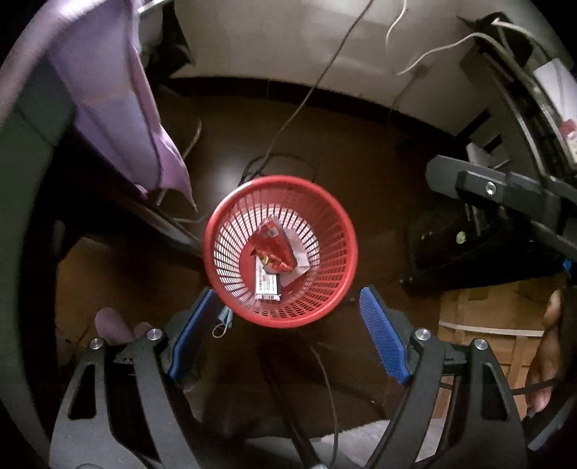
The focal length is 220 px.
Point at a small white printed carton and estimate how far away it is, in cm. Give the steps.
Position in the image: (267, 285)
Edges: (255, 277), (279, 278)
Span in the image = √((279 − 255)² + (278 − 277)²) = 24 px
Actual span ≈ 4.3 cm
Distance from the camera = focal length × actual span ÷ span in the image = 220 × 4.3 ÷ 24 = 39.4 cm
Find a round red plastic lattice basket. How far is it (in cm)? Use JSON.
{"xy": [280, 251], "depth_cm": 40.5}
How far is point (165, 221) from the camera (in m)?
0.279
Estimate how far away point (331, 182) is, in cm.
81.3
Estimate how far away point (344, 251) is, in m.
0.318
